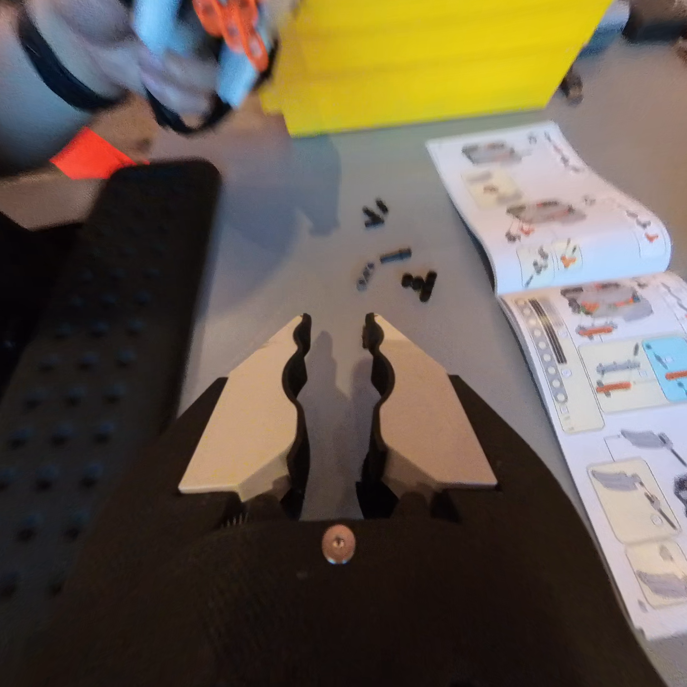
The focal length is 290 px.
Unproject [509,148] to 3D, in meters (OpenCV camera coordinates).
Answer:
(0.156, -0.183, 0.271)

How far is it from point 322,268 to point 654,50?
1.570 ft

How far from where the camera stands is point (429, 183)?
0.849ft

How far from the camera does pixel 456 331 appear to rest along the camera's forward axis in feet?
0.65

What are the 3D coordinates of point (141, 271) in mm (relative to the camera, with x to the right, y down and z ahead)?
(-143, -51, 204)

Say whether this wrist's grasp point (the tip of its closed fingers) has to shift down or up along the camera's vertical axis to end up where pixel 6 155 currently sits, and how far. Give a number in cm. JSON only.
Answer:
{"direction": "up", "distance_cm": 13.9}

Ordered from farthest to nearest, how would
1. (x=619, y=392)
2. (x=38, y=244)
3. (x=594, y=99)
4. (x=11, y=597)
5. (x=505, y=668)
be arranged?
(x=594, y=99) > (x=38, y=244) > (x=619, y=392) > (x=11, y=597) > (x=505, y=668)

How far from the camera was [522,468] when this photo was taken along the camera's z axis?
2.62 inches

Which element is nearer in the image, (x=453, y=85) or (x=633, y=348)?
(x=633, y=348)

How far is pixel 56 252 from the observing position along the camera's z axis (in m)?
0.23

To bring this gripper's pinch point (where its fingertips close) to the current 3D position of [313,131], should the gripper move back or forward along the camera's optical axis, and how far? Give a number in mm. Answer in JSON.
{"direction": "forward", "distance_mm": 138}

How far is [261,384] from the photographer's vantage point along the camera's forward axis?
0.09 m

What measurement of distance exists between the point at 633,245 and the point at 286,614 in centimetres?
28.7

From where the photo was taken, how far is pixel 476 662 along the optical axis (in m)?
0.04

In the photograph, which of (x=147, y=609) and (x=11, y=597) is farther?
(x=11, y=597)

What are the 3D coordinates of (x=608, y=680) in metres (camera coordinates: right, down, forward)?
(0.034, 0.044, 0.037)

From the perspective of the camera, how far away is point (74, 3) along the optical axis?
0.16 meters

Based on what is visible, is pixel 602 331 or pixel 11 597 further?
pixel 602 331

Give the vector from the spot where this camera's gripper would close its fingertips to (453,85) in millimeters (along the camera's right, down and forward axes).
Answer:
(103, -226, 113)

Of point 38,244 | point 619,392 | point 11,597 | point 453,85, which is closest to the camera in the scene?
point 11,597

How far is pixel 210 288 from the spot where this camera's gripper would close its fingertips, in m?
0.12

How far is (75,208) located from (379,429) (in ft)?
1.72

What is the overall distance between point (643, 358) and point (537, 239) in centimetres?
10.0

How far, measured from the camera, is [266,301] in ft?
0.70

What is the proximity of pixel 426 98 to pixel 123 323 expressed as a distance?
1.064ft

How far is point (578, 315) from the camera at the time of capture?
189 millimetres

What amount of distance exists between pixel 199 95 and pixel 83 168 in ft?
4.25
